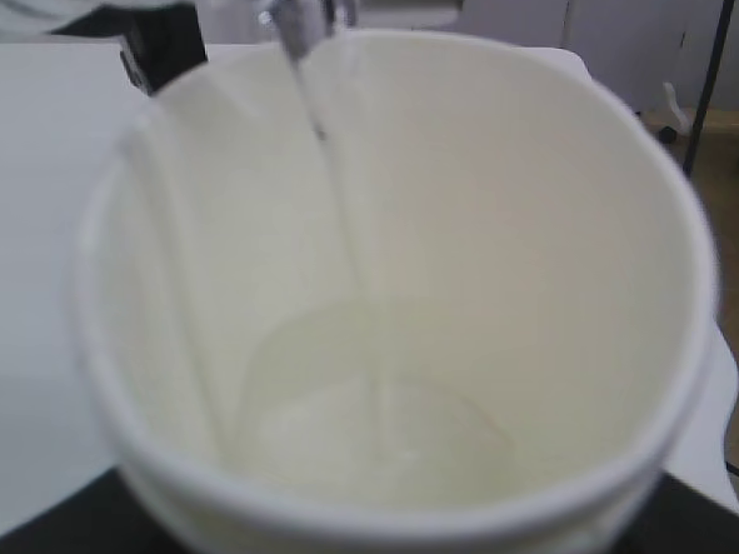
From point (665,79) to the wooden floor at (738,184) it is 0.30 m.
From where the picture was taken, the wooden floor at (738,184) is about 1.47 m away.
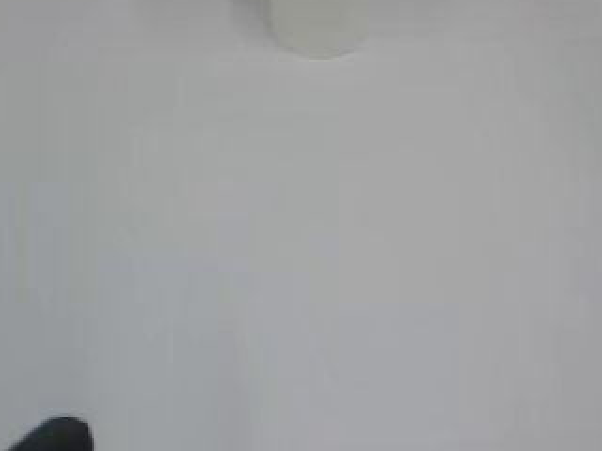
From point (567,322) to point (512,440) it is 0.07 m.
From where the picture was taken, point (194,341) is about 0.41 m away.
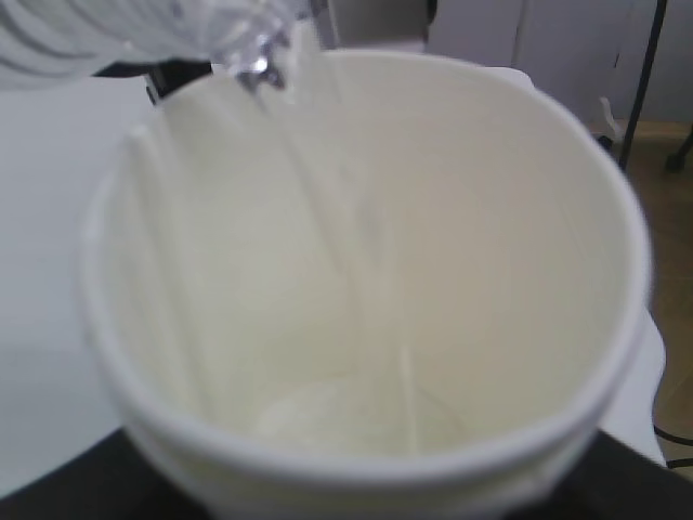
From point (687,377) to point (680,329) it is 0.12 m.
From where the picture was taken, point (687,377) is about 1.00 m away.
